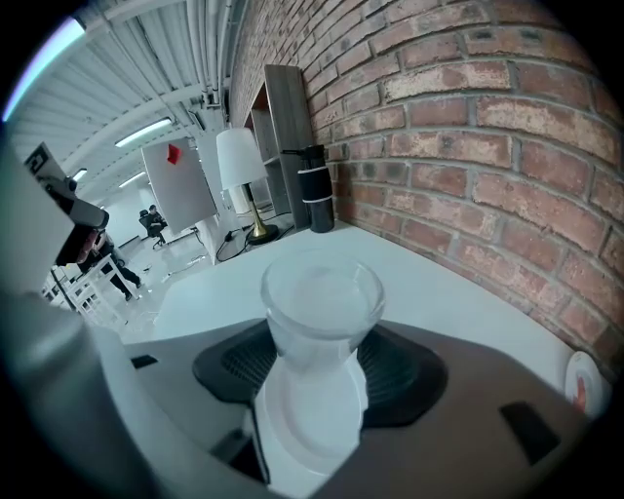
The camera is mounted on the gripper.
Is the spot at pixel (325, 261) less than 4 cm away from where the picture was taken? (yes/no)

No

Which one's nearer, the spot at pixel (392, 188) or the spot at pixel (311, 205)? Tell me briefly.

Should be the spot at pixel (392, 188).

How much farther from the viewer is the spot at pixel (184, 292) than the spot at pixel (337, 376)? Tell me briefly.

It's 16.1 cm farther away.

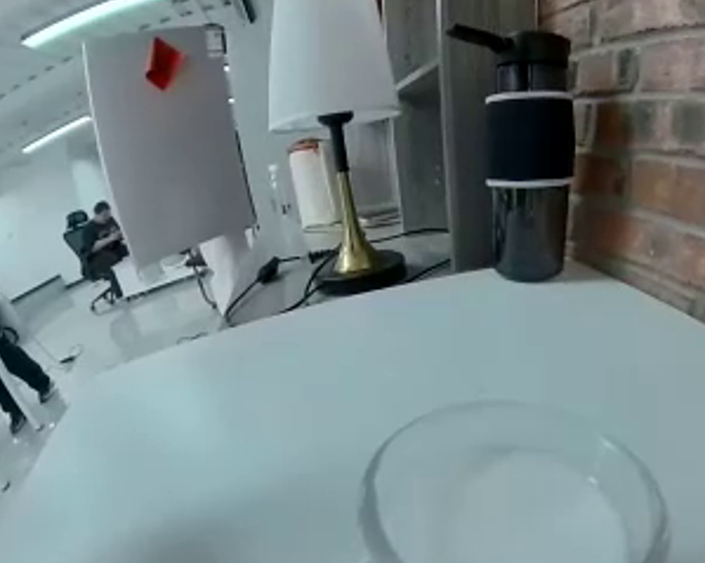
Is the spot at pixel (508, 107) less than 60 cm away from where the picture was taken? (yes/no)

Yes

Which one's nearer, the spot at pixel (675, 465) or the spot at pixel (526, 281)? Tell me briefly.

Should be the spot at pixel (675, 465).

How much farther from the viewer is the spot at pixel (277, 328) than the spot at pixel (557, 399)? Tell me briefly.

It's 19.7 cm farther away.

